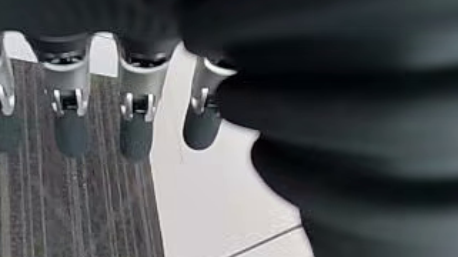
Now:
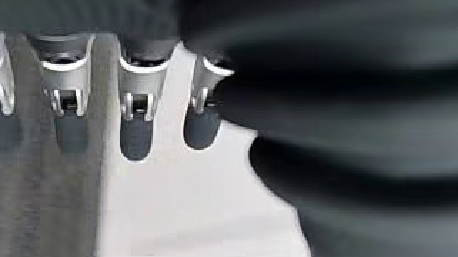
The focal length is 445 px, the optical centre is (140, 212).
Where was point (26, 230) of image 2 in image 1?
out of view
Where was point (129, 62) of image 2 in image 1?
on the gripper
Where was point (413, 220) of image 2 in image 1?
on the gripper
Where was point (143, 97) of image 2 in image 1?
on the gripper
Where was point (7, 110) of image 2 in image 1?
on the gripper
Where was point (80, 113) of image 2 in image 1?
on the gripper
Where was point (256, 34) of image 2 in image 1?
on the gripper
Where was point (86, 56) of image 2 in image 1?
on the gripper
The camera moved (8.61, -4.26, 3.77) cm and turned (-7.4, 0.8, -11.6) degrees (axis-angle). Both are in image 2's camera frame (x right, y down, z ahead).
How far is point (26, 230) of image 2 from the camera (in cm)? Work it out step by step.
Match in image 1: out of view, so can't triangulate
Depth by eye ≈ 63.2 cm
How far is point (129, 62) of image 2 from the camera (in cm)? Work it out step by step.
Match in image 1: it moves with the camera, so can't triangulate
Depth by eye ≈ 14.2 cm
